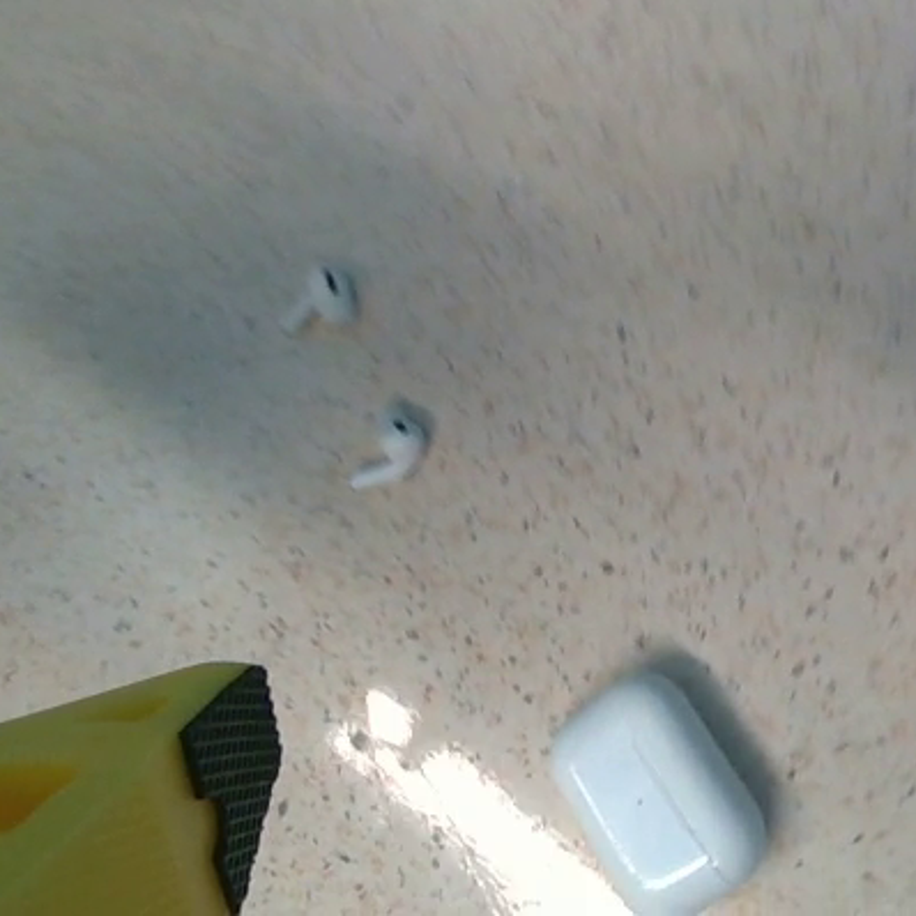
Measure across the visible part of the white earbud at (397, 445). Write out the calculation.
True size: about 2.8 cm
Edges: (378, 485), (414, 413)
Size in pixels = sqrt((414 - 378)^2 + (485 - 413)^2) = 80 px
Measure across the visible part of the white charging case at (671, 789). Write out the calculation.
True size: about 4.3 cm
Edges: (589, 841), (724, 756)
Size in pixels = sqrt((724 - 589)^2 + (841 - 756)^2) = 160 px
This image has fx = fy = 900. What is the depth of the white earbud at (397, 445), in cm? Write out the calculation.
Distance from the camera = focal length * true size / size in pixels = 900 * 2.8 / 80 = 31.5 cm
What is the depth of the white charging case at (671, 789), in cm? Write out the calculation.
Distance from the camera = focal length * true size / size in pixels = 900 * 4.3 / 160 = 24.2 cm
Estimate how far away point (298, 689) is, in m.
0.304
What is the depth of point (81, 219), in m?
0.405
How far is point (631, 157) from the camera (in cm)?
30.8
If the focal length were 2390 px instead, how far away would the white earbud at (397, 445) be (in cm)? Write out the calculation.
Distance from the camera = focal length * true size / size in pixels = 2390 * 2.8 / 80 = 83.7 cm
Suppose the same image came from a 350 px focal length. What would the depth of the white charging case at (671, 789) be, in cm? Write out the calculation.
Distance from the camera = focal length * true size / size in pixels = 350 * 4.3 / 160 = 9.4 cm
